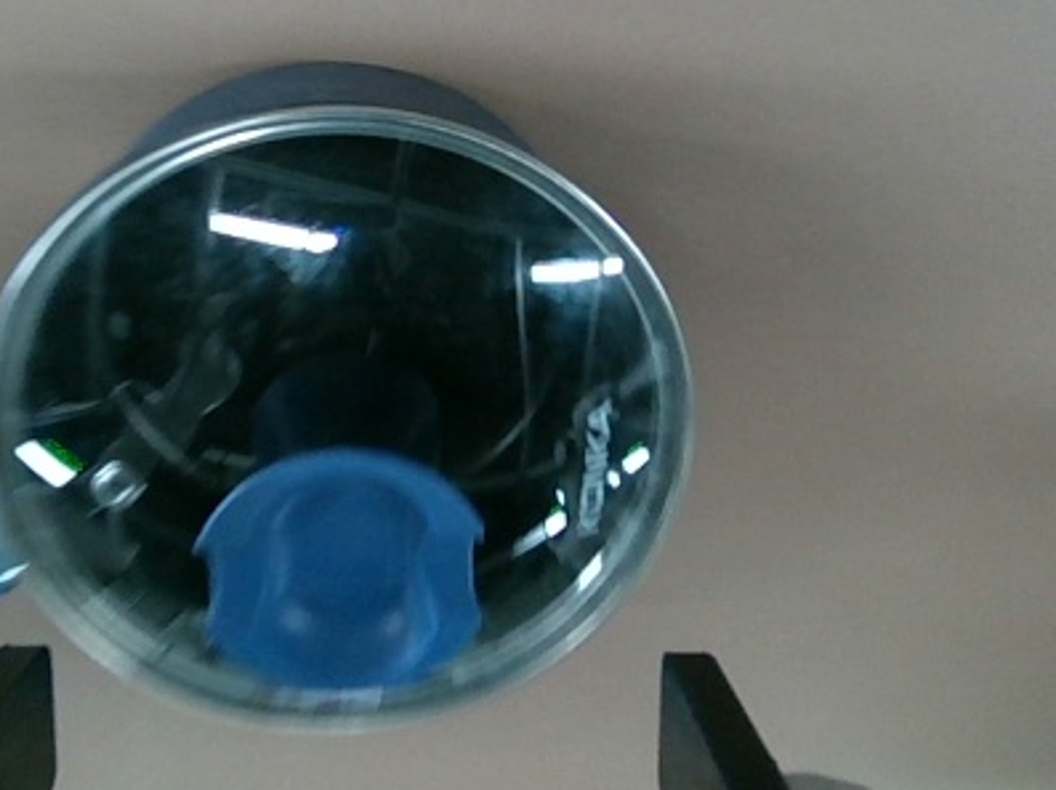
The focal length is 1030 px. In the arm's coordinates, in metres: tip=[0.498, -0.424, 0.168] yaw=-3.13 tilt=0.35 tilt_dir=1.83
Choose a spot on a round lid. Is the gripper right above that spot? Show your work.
Round lid: at (368, 301)
Spot straight below the gripper: (352, 488)
Offset right in the image ≈ 0.007 m
Offset up in the image ≈ 0.009 m
Image right, in the arm's axes = (cos(yaw), sin(yaw)) = (cos(-3.13), sin(-3.13)) = (-1.000, -0.012)
Image up, in the arm's axes = (-sin(yaw), cos(yaw)) = (0.012, -1.000)
Move = offset right * image right + offset up * image up = 0.007 * (-1.000, -0.012) + 0.009 * (0.012, -1.000) = (-0.007, -0.009) m
Goal = tip + move = (0.498, -0.424) + (-0.007, -0.009) = (0.491, -0.433) m
Distance to move = sqrt((-0.007)^2 + (-0.009)^2) = 0.011 m
Lined up (within 0.02 m)? 0.011 < 0.02, so yes
